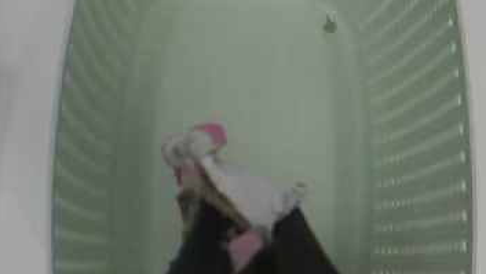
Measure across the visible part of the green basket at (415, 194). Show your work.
Actual span ~ 16.0 cm
Edges: (55, 105), (468, 111)
Span in the image = sqrt((468 - 55)**2 + (111 - 105)**2) = 413 px
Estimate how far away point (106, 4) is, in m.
0.30
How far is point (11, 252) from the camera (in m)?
0.31
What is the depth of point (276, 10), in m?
0.37
